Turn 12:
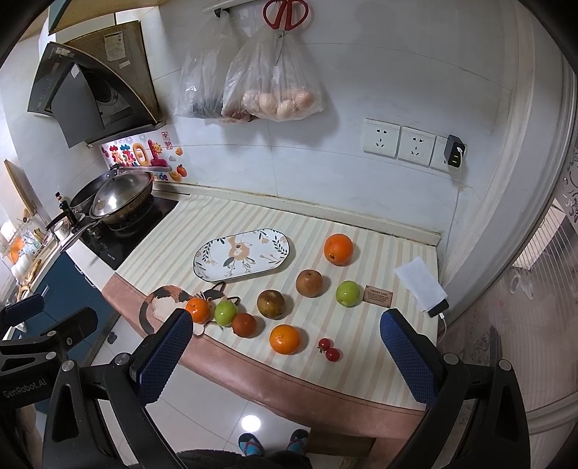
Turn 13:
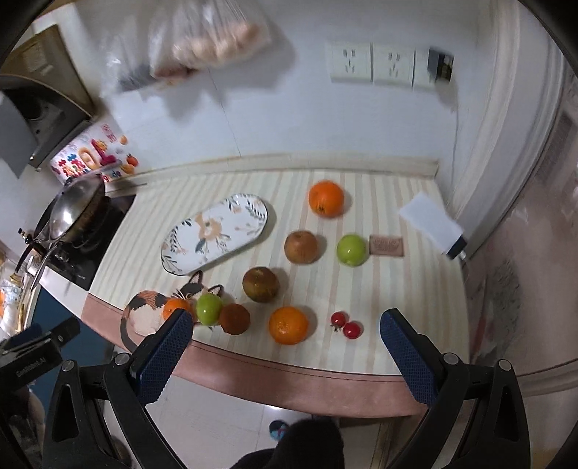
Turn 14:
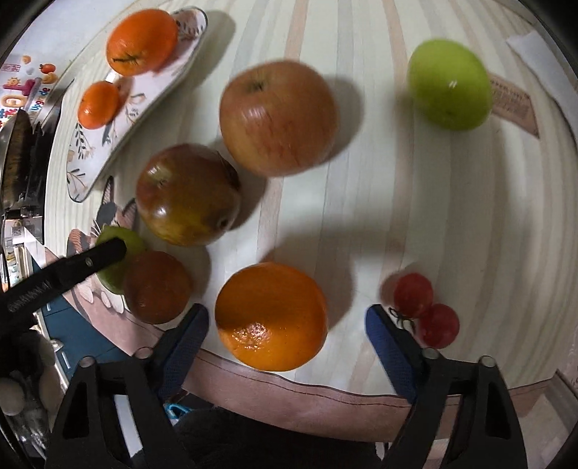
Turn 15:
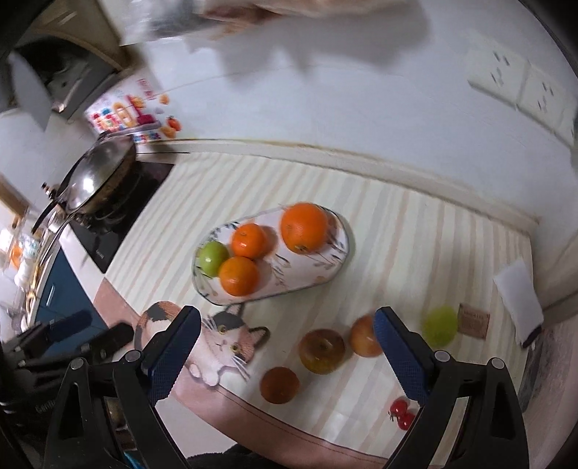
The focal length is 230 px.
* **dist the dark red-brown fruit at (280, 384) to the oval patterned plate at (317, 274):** 17.6 cm
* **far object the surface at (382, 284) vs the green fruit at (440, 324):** the surface at (382, 284)
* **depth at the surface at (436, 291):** 30.5 cm
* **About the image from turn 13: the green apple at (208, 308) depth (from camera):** 36.3 cm
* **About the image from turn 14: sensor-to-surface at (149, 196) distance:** 10.5 cm
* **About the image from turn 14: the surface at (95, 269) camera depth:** 11.3 cm
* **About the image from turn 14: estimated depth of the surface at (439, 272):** 11.9 cm
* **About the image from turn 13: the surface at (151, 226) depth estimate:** 58.6 cm
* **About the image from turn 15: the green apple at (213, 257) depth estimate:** 35.8 cm
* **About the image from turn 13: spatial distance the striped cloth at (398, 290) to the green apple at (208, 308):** 34.6 cm
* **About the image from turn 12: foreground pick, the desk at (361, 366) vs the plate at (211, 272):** the desk
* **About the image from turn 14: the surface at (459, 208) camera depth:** 11.4 cm
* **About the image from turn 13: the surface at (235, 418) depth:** 83.1 cm
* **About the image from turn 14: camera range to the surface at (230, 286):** 11.5 cm
